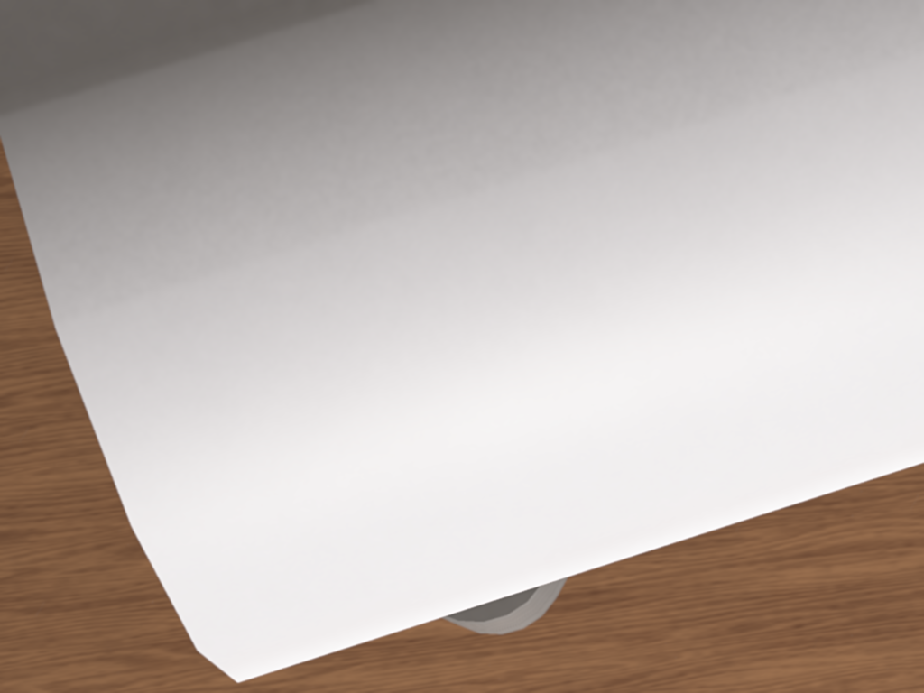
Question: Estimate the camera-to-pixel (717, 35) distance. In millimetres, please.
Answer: 180

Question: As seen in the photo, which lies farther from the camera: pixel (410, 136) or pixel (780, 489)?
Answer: pixel (780, 489)

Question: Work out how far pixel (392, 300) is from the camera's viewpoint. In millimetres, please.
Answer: 180

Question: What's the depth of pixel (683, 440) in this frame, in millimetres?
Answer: 195

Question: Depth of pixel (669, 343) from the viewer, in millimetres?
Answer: 185

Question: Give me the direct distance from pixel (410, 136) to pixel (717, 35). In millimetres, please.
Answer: 34

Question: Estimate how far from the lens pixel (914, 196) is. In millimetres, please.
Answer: 183

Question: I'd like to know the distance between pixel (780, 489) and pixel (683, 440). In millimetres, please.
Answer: 25

